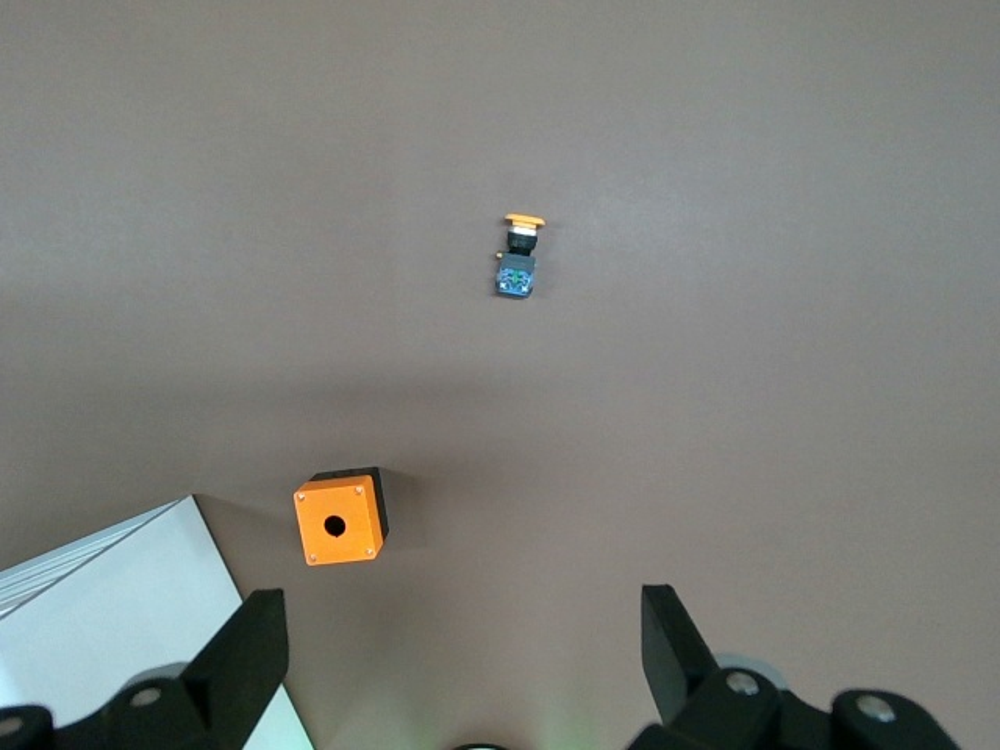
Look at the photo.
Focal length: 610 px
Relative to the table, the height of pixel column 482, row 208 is 0mm.
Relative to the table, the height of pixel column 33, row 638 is 246mm.
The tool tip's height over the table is 470mm.
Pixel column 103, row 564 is 161mm above the table.
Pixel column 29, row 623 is 243mm above the table.
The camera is 621mm above the table.
